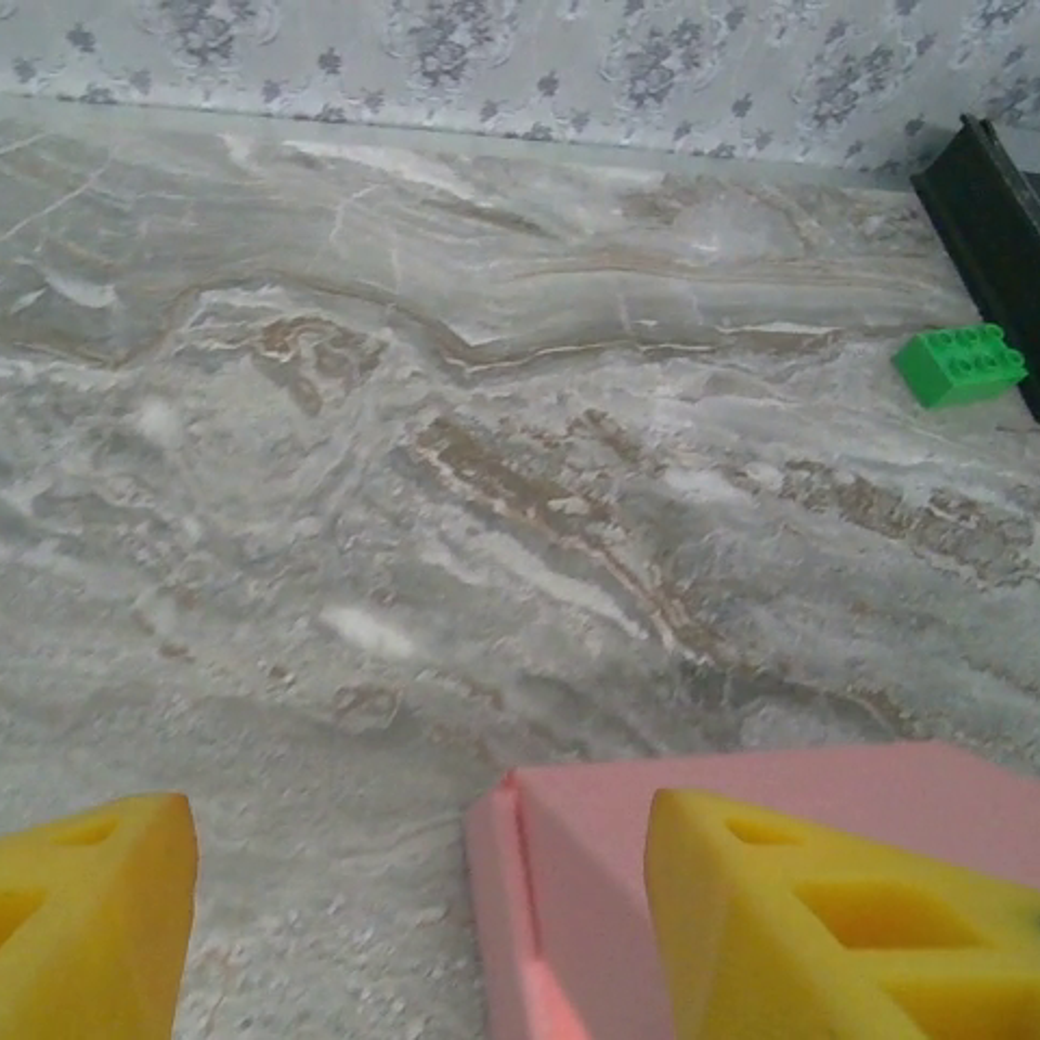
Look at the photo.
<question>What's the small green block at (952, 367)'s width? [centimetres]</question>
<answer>About 3.4 centimetres across.</answer>
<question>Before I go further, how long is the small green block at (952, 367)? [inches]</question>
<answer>Maybe 2.2 inches.</answer>
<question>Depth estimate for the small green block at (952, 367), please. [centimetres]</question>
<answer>Its depth is about 38.8 centimetres.</answer>
